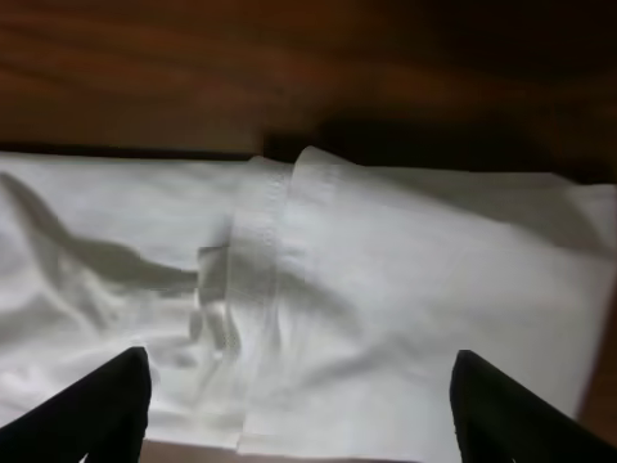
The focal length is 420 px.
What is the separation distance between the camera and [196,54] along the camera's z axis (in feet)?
0.635

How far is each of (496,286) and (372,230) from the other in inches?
2.44

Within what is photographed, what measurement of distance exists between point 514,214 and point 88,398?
0.173 m

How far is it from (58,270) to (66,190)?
39 millimetres

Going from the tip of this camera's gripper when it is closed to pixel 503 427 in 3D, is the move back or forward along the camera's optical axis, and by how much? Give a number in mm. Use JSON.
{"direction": "back", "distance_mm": 22}

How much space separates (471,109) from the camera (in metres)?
0.194

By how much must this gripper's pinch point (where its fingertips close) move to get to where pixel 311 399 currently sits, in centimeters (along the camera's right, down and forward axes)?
(0.4, 5.1, 11.8)

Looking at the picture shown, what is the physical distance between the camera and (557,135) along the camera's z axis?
19.5 centimetres

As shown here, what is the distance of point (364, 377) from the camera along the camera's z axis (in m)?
0.207

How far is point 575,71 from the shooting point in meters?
0.187

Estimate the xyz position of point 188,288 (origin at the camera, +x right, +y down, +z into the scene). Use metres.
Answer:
(-0.059, 0.028, 0.202)

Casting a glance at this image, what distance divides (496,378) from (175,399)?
0.192m

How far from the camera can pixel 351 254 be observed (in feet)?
0.617

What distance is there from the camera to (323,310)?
195 millimetres

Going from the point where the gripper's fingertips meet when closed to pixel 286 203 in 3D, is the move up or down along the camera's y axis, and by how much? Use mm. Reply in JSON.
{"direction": "up", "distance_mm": 47}

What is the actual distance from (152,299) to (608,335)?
0.236 meters

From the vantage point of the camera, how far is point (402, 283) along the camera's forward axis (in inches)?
7.51

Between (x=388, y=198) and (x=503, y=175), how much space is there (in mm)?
62

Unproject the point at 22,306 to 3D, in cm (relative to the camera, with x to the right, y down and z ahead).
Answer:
(-13.7, 3.6, 19.5)

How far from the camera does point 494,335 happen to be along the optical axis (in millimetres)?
197

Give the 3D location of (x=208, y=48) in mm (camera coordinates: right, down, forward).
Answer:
(-46, -85, 192)

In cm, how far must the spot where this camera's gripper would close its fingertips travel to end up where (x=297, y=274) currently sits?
10.0
